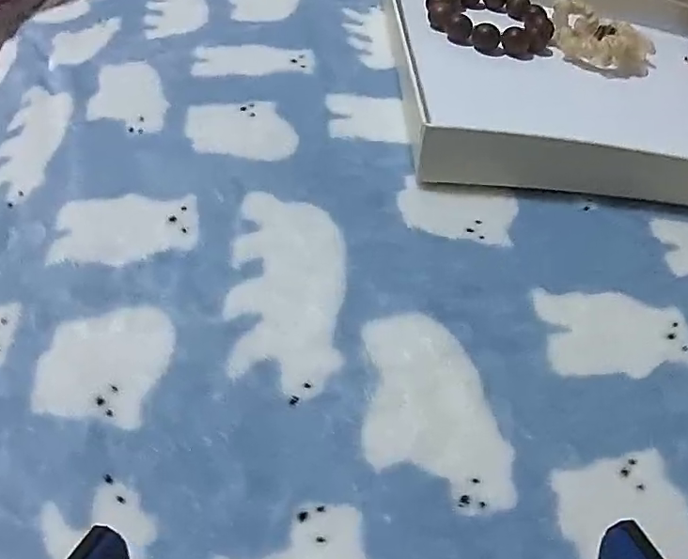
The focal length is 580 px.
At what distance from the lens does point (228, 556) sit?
0.548ft

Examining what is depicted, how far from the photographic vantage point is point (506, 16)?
0.403 meters

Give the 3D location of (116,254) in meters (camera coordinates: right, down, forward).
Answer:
(-0.100, -0.014, 0.243)

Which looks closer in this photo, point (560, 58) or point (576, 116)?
point (576, 116)

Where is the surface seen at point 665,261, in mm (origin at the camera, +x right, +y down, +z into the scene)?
(157, -14, 255)

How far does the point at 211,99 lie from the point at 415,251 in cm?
15.3

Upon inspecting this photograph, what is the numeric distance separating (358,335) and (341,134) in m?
0.123

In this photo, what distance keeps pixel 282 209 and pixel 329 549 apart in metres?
0.149

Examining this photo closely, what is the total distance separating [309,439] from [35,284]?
143 millimetres

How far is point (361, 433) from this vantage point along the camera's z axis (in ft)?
0.643

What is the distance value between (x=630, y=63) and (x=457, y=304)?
27.0 cm

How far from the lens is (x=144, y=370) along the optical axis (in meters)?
0.208

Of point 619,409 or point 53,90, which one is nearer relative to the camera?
point 619,409

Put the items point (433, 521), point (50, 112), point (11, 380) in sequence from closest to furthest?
1. point (433, 521)
2. point (11, 380)
3. point (50, 112)

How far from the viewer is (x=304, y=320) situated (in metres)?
0.224

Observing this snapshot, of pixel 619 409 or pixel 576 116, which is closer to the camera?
pixel 619 409

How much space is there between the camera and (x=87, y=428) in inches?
7.55

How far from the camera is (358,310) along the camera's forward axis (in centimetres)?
22.8

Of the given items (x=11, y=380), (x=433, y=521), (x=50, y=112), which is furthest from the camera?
(x=50, y=112)

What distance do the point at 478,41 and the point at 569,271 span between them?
189 millimetres

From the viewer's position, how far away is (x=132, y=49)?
35.6 cm

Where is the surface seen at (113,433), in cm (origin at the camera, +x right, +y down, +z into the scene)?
(-8.3, 5.3, 19.1)

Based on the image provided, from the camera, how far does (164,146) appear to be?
28.8cm
